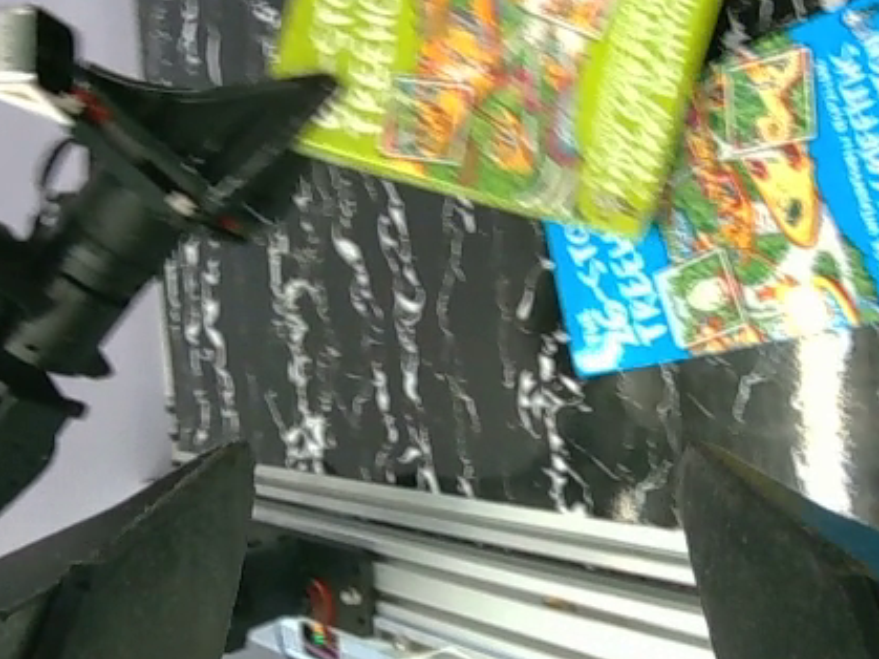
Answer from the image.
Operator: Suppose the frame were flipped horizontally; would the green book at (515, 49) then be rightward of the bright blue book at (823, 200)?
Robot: Yes.
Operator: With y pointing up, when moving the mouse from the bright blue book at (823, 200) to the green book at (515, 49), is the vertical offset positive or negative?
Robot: Positive.
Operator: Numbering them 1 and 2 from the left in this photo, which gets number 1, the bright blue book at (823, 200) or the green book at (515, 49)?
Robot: The green book.
